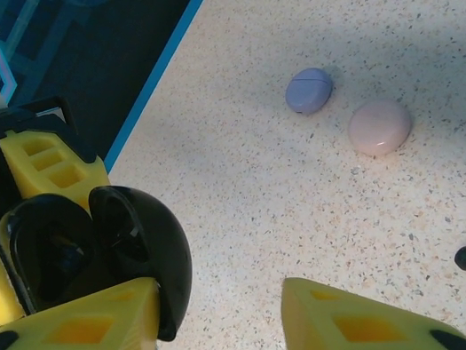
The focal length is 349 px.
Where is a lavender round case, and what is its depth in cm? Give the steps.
Position in the image: (309, 91)
Edges: (298, 112), (320, 68)
Apparent size = √((320 − 298)² + (112 − 68)²) = 49 px
Real size ≈ 4.9 cm
Distance from the camera = focal length × real size / apparent size = 349 × 4.9 / 49 = 34.9 cm
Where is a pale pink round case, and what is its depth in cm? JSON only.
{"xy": [380, 126], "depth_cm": 27.9}
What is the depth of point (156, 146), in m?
0.576
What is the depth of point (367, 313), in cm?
7.0
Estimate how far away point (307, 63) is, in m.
0.393
